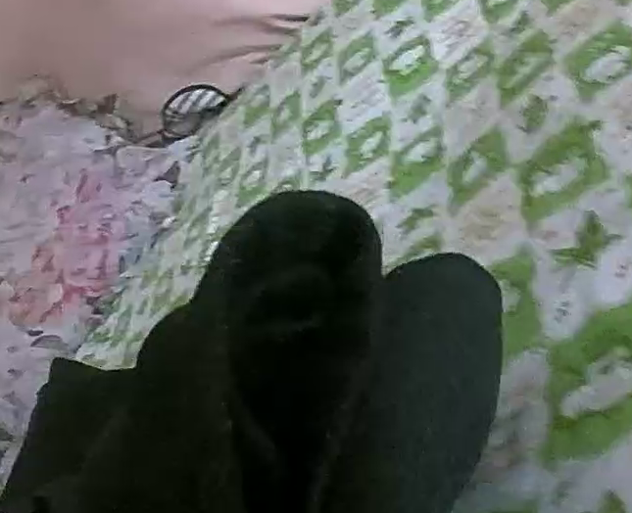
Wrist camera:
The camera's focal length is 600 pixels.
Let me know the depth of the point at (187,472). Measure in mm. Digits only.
98
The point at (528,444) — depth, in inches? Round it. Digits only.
6
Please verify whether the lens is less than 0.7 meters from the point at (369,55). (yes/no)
yes
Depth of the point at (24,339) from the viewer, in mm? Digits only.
600
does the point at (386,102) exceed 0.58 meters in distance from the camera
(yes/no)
no
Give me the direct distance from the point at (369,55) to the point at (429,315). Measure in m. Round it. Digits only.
0.34
